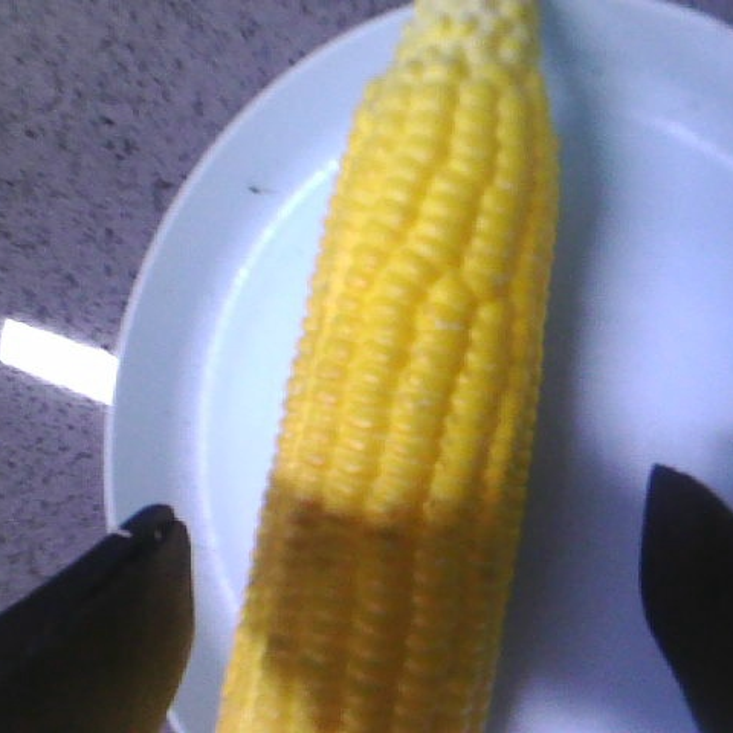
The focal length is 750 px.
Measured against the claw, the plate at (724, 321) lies right.
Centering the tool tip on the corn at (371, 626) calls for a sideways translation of 0.9 centimeters to the left.
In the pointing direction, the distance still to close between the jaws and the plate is 3.2 centimeters.
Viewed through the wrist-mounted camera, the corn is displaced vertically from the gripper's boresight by 1.5 centimeters down.
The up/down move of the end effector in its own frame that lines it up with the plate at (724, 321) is 2.7 centimeters up.
